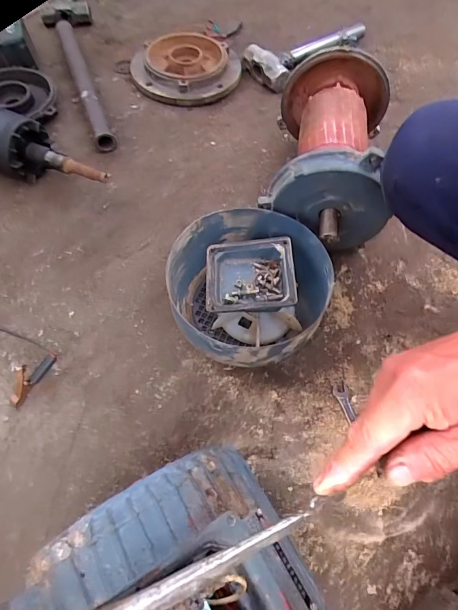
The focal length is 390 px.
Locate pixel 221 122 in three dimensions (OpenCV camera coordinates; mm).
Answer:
(-16, -378, 795)

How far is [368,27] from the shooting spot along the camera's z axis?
0.851 m

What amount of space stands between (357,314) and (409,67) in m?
0.651

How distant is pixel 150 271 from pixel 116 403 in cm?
21.7

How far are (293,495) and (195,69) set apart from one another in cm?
84.9

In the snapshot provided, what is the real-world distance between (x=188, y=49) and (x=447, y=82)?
567 mm

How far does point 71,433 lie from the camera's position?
0.495 metres

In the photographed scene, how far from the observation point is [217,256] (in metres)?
0.575

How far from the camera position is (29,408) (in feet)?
1.673

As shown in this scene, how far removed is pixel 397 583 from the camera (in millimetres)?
430

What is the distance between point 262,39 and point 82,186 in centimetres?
61.3

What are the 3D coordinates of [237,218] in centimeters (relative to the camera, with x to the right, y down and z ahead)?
(1.3, -12.9, 57.4)

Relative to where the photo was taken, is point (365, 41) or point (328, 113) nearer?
point (328, 113)

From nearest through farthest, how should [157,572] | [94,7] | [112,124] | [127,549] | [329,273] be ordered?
[157,572]
[127,549]
[329,273]
[112,124]
[94,7]

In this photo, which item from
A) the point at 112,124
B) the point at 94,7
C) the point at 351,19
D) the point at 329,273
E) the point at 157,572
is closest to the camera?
the point at 157,572

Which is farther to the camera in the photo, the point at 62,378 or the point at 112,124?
the point at 112,124

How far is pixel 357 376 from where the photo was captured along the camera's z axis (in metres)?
0.540

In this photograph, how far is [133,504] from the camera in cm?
28.0

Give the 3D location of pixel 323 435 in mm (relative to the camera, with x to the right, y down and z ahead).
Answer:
(122, 168, 496)

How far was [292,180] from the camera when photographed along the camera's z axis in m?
0.520

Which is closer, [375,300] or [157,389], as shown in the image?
[157,389]

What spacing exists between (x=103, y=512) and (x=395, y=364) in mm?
229

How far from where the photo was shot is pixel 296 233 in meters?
0.569
